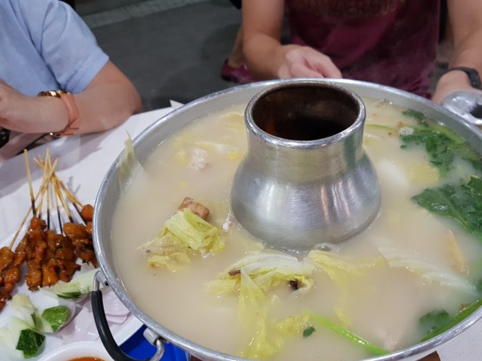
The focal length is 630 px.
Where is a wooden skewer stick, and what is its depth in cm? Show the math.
Position in the image: (30, 208)
Endpoints: (10, 248), (58, 159)
Span in pixels = √((58 − 10)² + (248 − 159)²) = 101 px
Physical span ≈ 11.2 cm
Distance = focal length × physical span ÷ span in pixels = 630 × 11.2 ÷ 101 = 69.9 cm
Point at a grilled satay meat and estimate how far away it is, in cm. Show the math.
Position in the image: (35, 252)
Endpoints: (33, 290), (37, 217)
Span in pixels = √((37 − 33)² + (290 − 217)²) = 73 px
Physical span ≈ 7.8 cm
Distance = focal length × physical span ÷ span in pixels = 630 × 7.8 ÷ 73 = 67.3 cm
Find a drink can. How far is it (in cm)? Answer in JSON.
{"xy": [475, 109], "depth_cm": 62.8}
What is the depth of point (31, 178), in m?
0.756
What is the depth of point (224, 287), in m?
0.493
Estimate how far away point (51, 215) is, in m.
0.726
